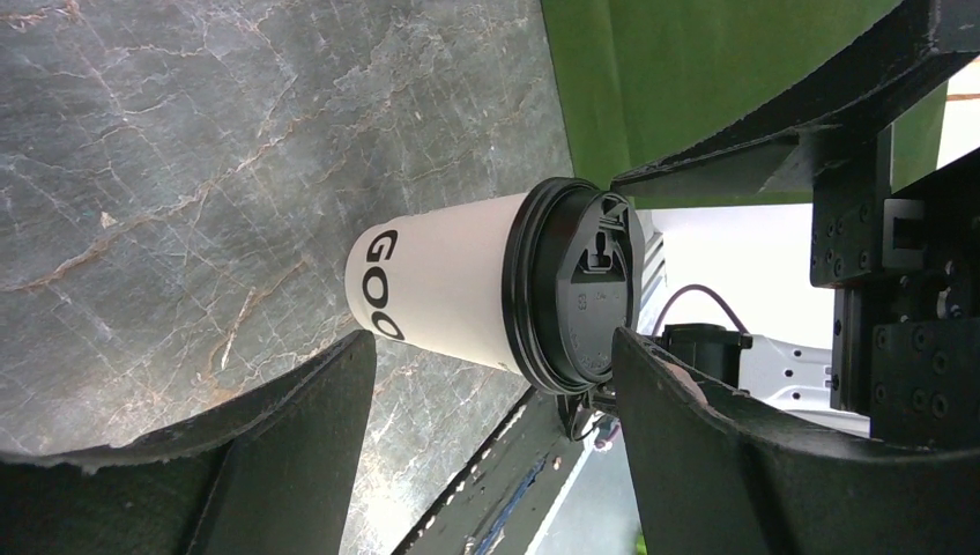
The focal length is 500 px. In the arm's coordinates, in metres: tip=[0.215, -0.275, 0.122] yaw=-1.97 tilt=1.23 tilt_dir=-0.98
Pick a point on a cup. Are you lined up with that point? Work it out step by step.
Cup: at (495, 280)
Going straight down, the gripper lands at: (265, 327)
Offset right in the picture ≈ 0.029 m
Offset up in the picture ≈ 0.019 m
Picture right, in the arm's axes = (cos(yaw), sin(yaw)) = (cos(-1.97), sin(-1.97)) = (-0.389, -0.921)
Picture up, in the arm's axes = (-sin(yaw), cos(yaw)) = (0.921, -0.389)
Move = offset right * picture right + offset up * picture up = 0.029 * (-0.389, -0.921) + 0.019 * (0.921, -0.389) = (0.006, -0.034) m
New position = tip + move = (0.215, -0.275) + (0.006, -0.034) = (0.221, -0.309) m
Length of the move = sqrt(0.006^2 + (-0.034)^2) = 0.035 m
Lined up (within 0.02 m)? 0.035 >= 0.02, so no
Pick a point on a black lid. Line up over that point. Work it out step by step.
Black lid: at (573, 257)
Going straight down, the gripper lands at: (265, 327)
Offset right in the picture ≈ 0.042 m
Offset up in the picture ≈ 0.026 m
Picture right, in the arm's axes = (cos(yaw), sin(yaw)) = (cos(-1.97), sin(-1.97)) = (-0.389, -0.921)
Picture up, in the arm's axes = (-sin(yaw), cos(yaw)) = (0.921, -0.389)
Move = offset right * picture right + offset up * picture up = 0.042 * (-0.389, -0.921) + 0.026 * (0.921, -0.389) = (0.008, -0.049) m
New position = tip + move = (0.215, -0.275) + (0.008, -0.049) = (0.223, -0.324) m
Length of the move = sqrt(0.008^2 + (-0.049)^2) = 0.050 m
Already lined up (within 0.02 m)? 0.050 >= 0.02, so no
